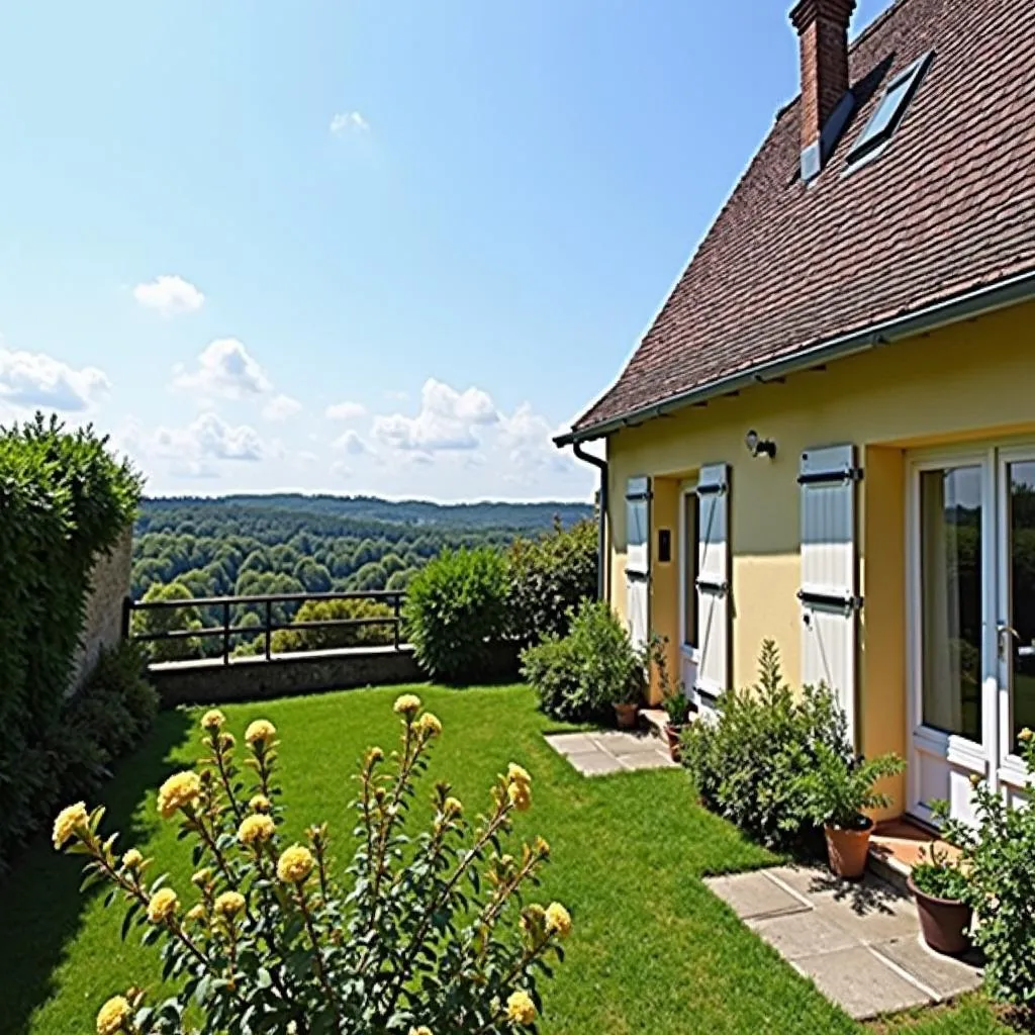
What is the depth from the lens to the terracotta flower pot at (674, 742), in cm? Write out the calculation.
Edge pixels: (674, 724), (673, 761)
Physical size parallel to the image plane ≈ 30.9 cm
Apparent size = sqrt((674 - 673)^2 + (761 - 724)^2) = 37 px
Focal length ≈ 710 px
Distance from the camera = focal length * physical size / apparent size = 710 * 30.9 / 37 = 592.9 cm
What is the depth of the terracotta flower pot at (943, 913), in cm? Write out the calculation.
Edge pixels: (911, 877), (961, 956)
Physical size parallel to the image plane ≈ 41.5 cm
Apparent size = sqrt((961 - 911)^2 + (956 - 877)^2) = 93 px
Distance from the camera = focal length * physical size / apparent size = 710 * 41.5 / 93 = 316.8 cm
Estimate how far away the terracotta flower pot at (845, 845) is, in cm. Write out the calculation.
Edge pixels: (859, 822), (859, 879)
Physical size parallel to the image plane ≈ 31.5 cm
Apparent size = 879 - 822 = 57 px
Distance from the camera = focal length * physical size / apparent size = 710 * 31.5 / 57 = 392.4 cm
